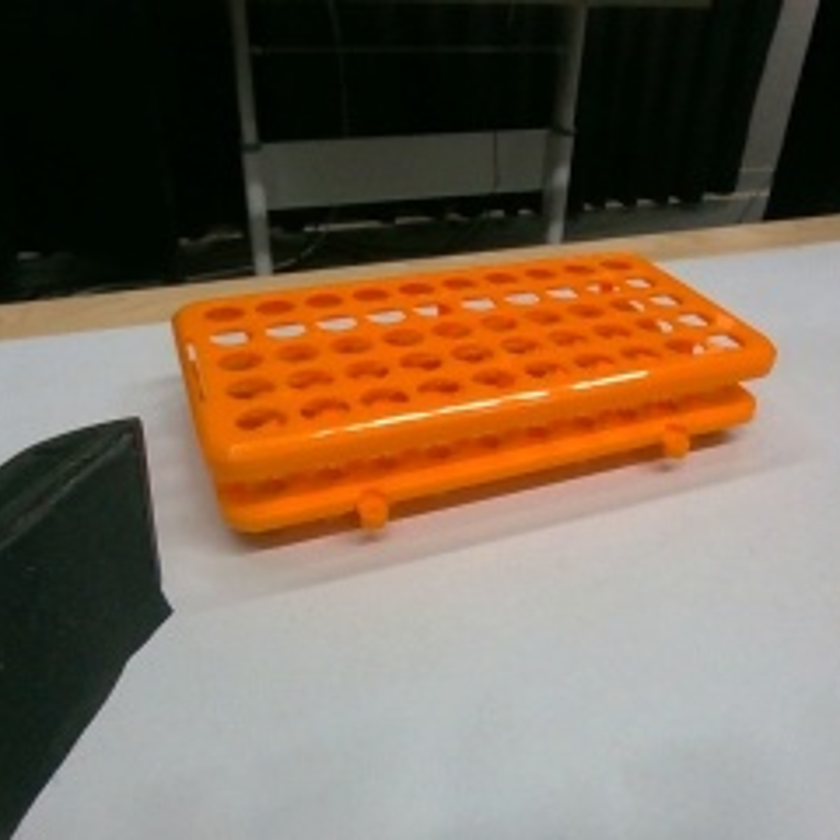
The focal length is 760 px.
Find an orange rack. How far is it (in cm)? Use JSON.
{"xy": [467, 376], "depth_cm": 30.3}
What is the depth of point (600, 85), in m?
2.275
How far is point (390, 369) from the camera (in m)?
0.305
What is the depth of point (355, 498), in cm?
28.0
